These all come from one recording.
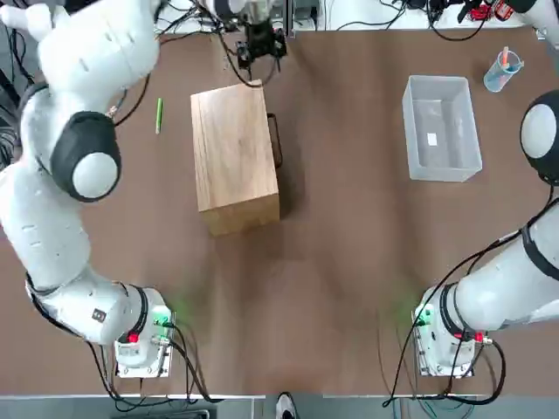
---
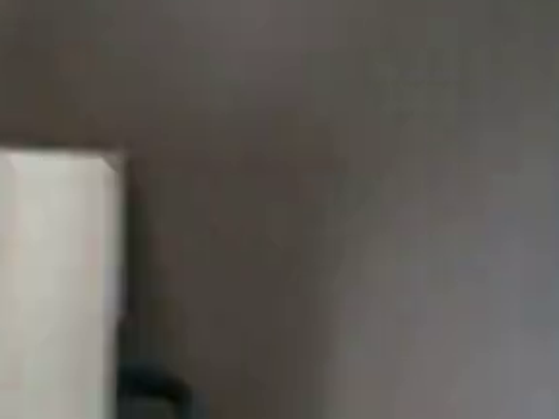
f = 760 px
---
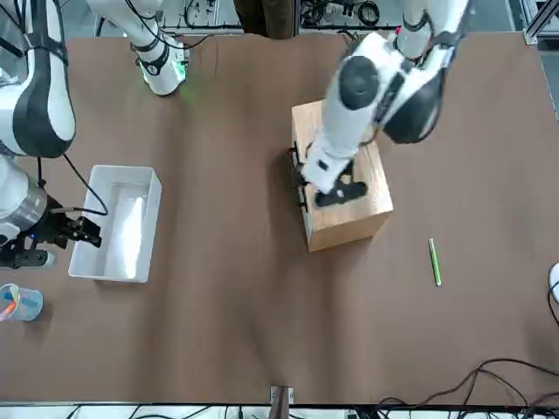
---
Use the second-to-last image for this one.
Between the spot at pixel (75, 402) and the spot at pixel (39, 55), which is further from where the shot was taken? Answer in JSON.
{"result": "spot at pixel (39, 55)"}
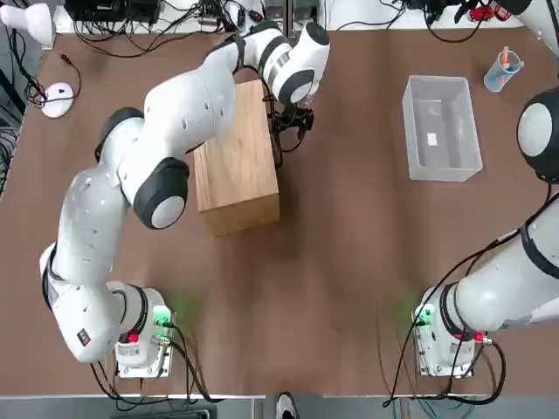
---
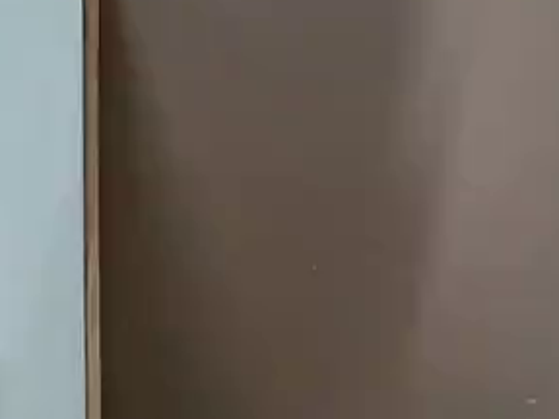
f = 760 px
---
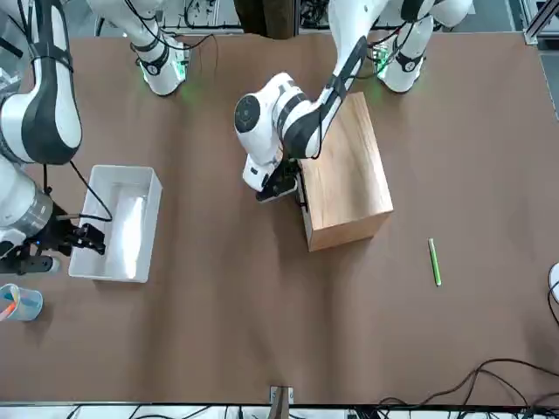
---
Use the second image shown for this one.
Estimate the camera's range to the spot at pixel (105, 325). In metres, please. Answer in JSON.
{"result_m": 0.239}
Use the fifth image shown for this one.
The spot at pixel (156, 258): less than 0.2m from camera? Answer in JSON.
{"result": false}
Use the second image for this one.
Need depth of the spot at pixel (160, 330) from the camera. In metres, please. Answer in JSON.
{"result_m": 0.447}
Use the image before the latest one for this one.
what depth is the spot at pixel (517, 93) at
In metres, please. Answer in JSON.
{"result_m": 0.257}
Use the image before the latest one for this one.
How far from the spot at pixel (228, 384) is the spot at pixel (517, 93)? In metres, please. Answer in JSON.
{"result_m": 0.139}
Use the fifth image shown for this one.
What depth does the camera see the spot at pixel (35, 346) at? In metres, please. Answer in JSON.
{"result_m": 0.223}
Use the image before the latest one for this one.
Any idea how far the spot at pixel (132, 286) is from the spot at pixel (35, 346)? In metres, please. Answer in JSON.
{"result_m": 0.061}
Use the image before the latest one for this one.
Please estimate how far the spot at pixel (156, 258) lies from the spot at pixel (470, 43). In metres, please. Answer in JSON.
{"result_m": 0.128}
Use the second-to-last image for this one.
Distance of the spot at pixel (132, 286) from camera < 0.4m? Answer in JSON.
{"result": true}
